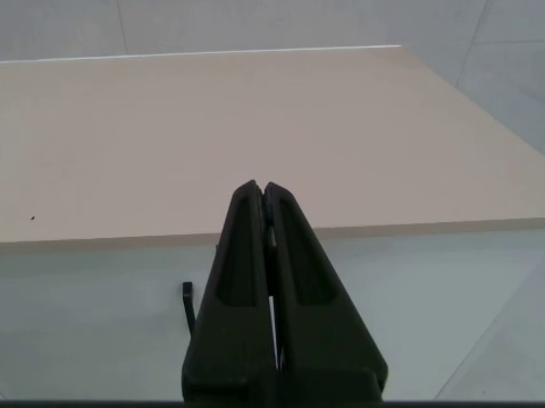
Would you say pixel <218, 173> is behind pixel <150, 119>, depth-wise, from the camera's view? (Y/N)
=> N
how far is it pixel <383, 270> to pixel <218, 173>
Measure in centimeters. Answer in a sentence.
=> The real-world distance between pixel <383, 270> and pixel <218, 173> is approximately 22.7 cm.
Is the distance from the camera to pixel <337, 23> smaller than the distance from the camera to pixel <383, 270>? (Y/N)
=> N
